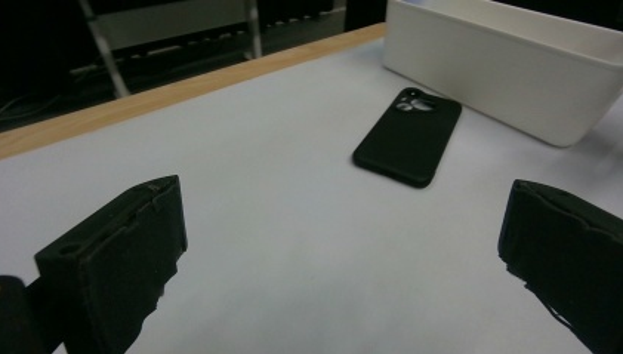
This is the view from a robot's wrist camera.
Q: How far does the spot at pixel (122,187) lie from the point of view of this shot?
A: about 0.285 m
Q: Quick one: depth of the spot at pixel (492,80)?
A: about 0.352 m
Q: So how far away from us is the spot at pixel (222,341) in this picture?
A: about 0.192 m
Q: Q: distance between the spot at pixel (597,141) and the spot at pixel (83,88)?
A: about 2.038 m
Q: Which is nearer to the camera, would you say: the spot at pixel (224,264) or the spot at pixel (83,88)?
A: the spot at pixel (224,264)
Q: What's the range from the camera to the spot at pixel (99,203)?
A: about 0.270 m
Q: Quick one: depth of the spot at pixel (597,141)?
A: about 0.350 m
